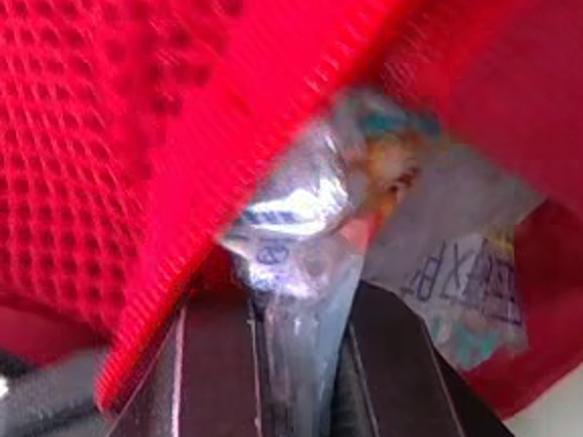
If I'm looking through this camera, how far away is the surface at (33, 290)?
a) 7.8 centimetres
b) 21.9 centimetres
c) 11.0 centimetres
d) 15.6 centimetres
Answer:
c
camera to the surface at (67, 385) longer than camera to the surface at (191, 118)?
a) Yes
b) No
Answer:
a
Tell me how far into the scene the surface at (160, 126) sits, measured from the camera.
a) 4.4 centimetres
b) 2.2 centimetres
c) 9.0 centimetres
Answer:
c
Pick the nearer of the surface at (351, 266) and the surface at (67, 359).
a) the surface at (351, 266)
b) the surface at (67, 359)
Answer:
a
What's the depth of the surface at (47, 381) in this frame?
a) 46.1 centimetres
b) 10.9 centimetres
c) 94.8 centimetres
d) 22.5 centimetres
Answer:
b
